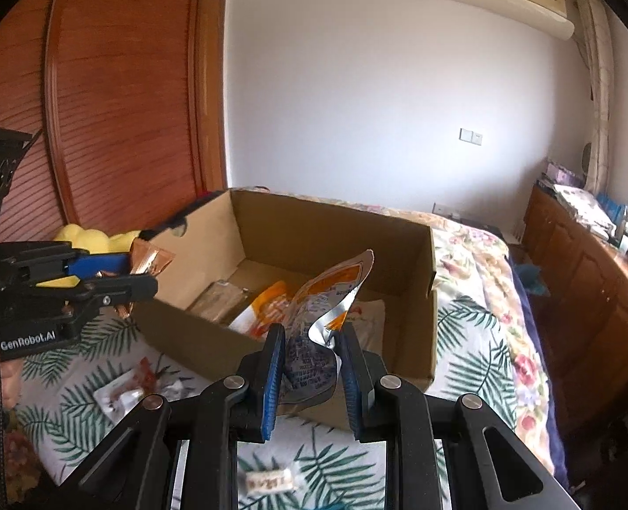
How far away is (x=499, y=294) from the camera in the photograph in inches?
31.95

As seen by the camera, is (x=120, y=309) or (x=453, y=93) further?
(x=453, y=93)

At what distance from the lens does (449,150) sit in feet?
5.434

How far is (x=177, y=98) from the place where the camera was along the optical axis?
3.109 feet

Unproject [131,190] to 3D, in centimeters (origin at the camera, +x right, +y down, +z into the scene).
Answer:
(-71.8, -25.9, 87.5)

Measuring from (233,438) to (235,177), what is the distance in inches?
99.21

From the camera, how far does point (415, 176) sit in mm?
1850

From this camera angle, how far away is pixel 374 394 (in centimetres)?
7.5

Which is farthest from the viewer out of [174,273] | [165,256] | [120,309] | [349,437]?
[174,273]

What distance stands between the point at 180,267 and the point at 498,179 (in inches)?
82.28

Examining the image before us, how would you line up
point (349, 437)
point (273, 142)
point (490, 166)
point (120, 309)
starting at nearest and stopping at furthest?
point (120, 309) → point (349, 437) → point (490, 166) → point (273, 142)

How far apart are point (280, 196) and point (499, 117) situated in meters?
1.894

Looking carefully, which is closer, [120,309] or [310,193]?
[120,309]

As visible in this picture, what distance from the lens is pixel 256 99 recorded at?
1.905m

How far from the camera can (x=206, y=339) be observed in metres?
0.203

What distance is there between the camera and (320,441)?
217 mm

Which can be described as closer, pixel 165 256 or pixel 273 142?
pixel 165 256

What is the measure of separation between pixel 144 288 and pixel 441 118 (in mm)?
1983

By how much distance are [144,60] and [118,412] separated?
1152 millimetres

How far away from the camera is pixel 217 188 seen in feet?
7.311

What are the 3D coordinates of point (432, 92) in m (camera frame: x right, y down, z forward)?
(0.815, -1.118, 1.483)

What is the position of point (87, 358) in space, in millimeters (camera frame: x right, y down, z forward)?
(-306, 139, 251)

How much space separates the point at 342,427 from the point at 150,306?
0.706ft
